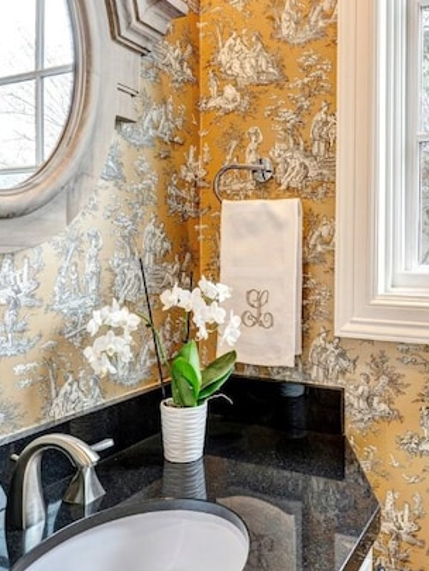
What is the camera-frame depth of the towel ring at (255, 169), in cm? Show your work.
Edges: (212, 189), (272, 166)
Real size parallel to the image plane ≈ 15.0 cm
Apparent size = √((272 - 212)² + (189 - 166)²) = 64 px
Focal length ≈ 580 px
Distance = focal length × real size / apparent size = 580 × 15.0 / 64 = 135.9 cm
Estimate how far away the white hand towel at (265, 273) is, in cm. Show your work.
Edges: (260, 199), (260, 366)
Real size parallel to the image plane ≈ 38.6 cm
Apparent size = 366 - 199 = 167 px
Distance = focal length × real size / apparent size = 580 × 38.6 / 167 = 134.1 cm
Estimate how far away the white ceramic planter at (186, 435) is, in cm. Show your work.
Edges: (170, 398), (170, 463)
Real size parallel to the image plane ≈ 12.6 cm
Apparent size = 463 - 398 = 65 px
Distance = focal length × real size / apparent size = 580 × 12.6 / 65 = 112.4 cm
